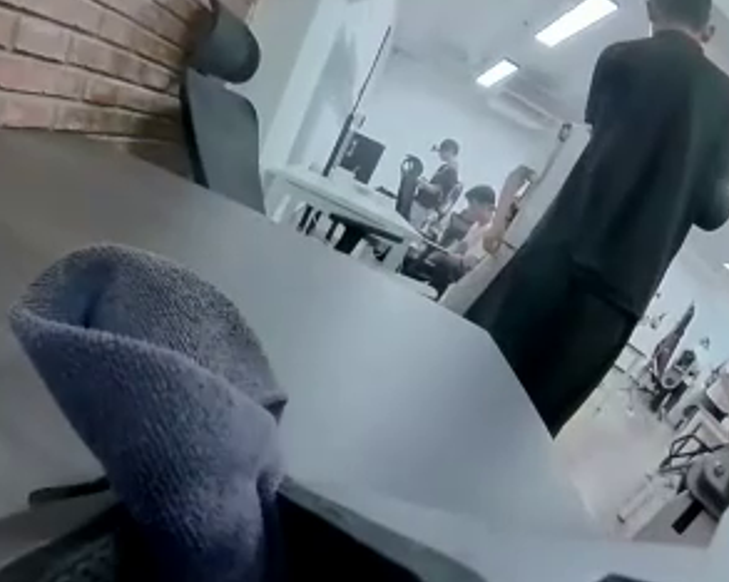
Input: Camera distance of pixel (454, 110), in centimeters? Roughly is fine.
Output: 404 centimetres
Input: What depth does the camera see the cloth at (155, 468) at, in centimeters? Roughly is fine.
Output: 6 centimetres
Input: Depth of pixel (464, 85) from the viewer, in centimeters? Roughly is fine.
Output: 399 centimetres
